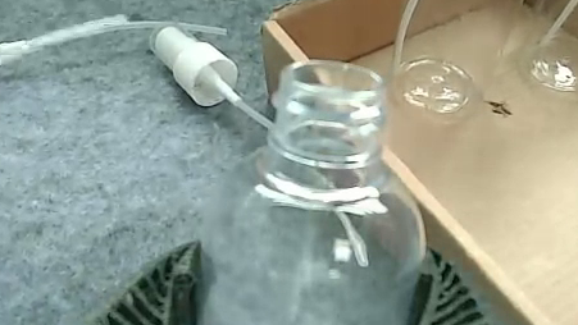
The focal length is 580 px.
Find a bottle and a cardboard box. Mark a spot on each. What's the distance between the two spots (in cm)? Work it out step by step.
Bottle: at (314, 233), depth ≈ 10.2 cm
Cardboard box: at (547, 198), depth ≈ 22.1 cm
Offset across the image ≈ 9.5 cm
Depth offset = 22.1 − 10.2 = 11.9 cm
Total distance = √(offset across the image² + depth offset²) = √(9.5² + 11.9²) = 15.2 cm
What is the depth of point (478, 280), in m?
0.160
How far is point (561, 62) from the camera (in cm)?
25.4
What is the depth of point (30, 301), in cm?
19.5
